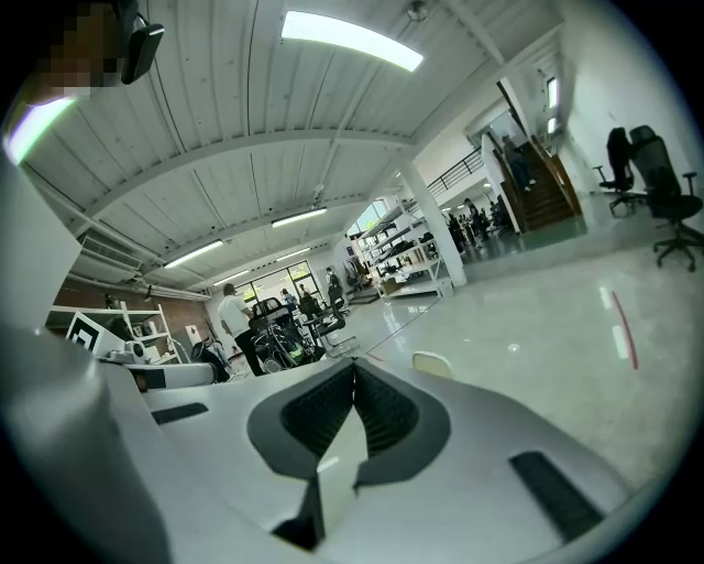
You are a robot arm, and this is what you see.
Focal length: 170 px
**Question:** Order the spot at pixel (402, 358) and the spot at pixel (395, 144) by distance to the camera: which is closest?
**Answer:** The spot at pixel (402, 358)

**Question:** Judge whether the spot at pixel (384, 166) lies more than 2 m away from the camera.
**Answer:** Yes

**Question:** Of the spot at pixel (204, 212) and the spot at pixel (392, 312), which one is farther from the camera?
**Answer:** The spot at pixel (392, 312)

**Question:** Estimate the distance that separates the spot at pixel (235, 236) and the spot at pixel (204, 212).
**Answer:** 0.87 m

